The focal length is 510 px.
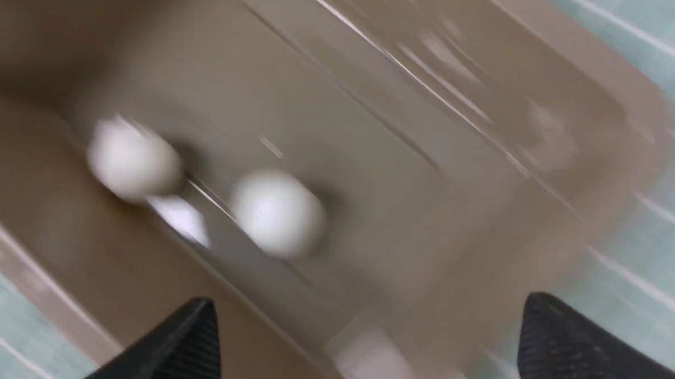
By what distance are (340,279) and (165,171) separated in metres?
0.11

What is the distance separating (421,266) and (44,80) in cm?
24.1

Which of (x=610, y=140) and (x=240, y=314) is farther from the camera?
(x=240, y=314)

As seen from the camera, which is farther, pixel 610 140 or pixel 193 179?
pixel 193 179

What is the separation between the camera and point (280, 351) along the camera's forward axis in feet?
0.92

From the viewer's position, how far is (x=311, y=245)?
29.1 cm

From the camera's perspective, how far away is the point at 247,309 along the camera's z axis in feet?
0.96

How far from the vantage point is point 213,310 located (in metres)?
0.11

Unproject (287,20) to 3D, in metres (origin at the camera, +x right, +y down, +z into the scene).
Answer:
(-0.030, -0.102, 0.313)

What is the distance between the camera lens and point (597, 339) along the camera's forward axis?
9.0 cm

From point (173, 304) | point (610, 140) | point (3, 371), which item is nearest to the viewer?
point (610, 140)

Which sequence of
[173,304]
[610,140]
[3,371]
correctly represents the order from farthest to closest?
[3,371]
[173,304]
[610,140]

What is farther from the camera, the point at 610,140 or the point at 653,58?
the point at 653,58

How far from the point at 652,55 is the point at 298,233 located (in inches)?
8.62

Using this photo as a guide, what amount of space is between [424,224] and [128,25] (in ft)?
0.70

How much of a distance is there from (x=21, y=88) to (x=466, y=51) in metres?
0.24

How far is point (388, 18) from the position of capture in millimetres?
284

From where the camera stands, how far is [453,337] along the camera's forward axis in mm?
202

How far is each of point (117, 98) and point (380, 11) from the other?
0.547 feet

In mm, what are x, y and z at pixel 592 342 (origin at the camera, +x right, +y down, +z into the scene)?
(45, 27, 89)

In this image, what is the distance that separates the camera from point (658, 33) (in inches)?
11.18

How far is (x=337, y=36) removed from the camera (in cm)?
30.7

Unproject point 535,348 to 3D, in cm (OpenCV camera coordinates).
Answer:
(4.2, 3.4, 10.7)
